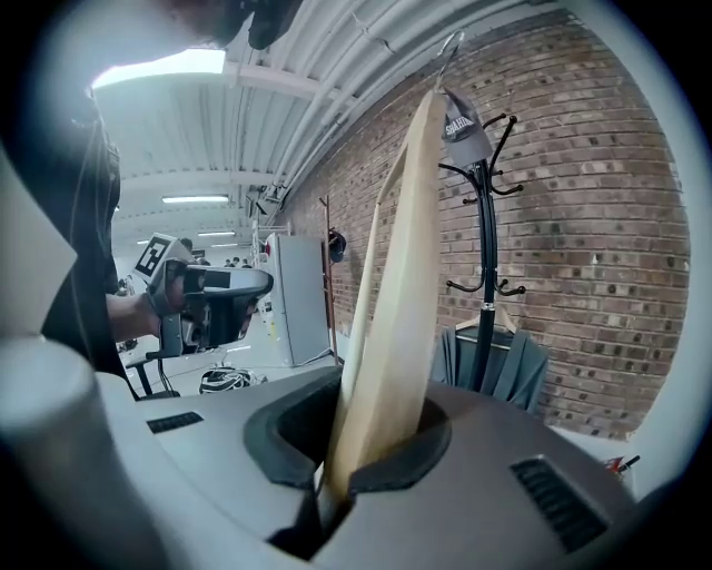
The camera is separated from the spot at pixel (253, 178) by 2.45 m.
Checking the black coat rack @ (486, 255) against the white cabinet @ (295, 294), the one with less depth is the black coat rack.
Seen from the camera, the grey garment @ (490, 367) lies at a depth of 0.52 m.
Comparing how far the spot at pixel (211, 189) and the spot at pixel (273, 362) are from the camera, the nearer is the spot at pixel (273, 362).
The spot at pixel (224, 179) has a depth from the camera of 2.17 m.
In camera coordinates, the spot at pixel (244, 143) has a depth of 1.65 m.
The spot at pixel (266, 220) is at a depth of 3.89 m.
